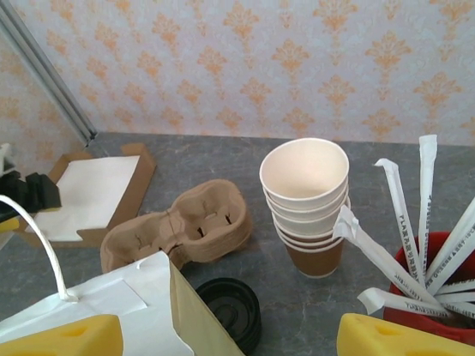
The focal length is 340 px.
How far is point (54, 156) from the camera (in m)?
0.834
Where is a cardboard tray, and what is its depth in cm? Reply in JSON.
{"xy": [126, 210], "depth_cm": 58.8}
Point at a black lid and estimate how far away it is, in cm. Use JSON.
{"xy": [229, 298], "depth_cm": 42.5}
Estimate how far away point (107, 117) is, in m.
0.836
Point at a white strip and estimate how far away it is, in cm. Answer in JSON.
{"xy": [391, 167], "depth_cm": 30.5}
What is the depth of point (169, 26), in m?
0.576
